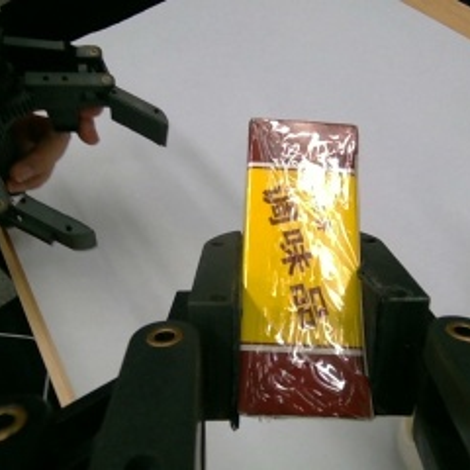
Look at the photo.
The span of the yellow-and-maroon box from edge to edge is 24 mm.
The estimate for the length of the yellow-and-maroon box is 67 mm.
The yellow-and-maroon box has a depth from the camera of 86 mm.
